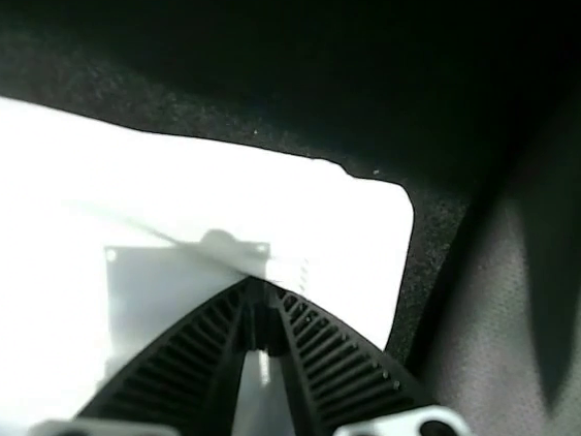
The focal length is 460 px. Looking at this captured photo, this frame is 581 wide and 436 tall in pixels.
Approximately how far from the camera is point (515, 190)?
11.6cm

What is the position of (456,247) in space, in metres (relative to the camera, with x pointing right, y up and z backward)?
(0.044, -0.008, -0.123)

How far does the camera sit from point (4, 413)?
0.396ft

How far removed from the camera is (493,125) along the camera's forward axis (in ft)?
0.386

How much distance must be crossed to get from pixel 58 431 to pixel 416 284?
88 mm

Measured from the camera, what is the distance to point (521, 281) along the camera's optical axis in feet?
0.366

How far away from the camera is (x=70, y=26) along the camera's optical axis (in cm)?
10.4

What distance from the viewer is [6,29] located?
10.3 cm

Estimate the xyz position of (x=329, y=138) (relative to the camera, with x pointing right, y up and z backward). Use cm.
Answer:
(1.0, 2.0, -11.5)

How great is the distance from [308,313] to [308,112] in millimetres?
48

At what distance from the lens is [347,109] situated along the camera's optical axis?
11.4 cm

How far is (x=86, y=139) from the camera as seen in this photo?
0.358ft

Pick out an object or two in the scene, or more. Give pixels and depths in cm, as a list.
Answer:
- dark grey shirt (519, 330): 11.2 cm

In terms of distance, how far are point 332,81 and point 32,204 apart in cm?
7.6

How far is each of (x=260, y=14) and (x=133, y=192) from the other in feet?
0.168
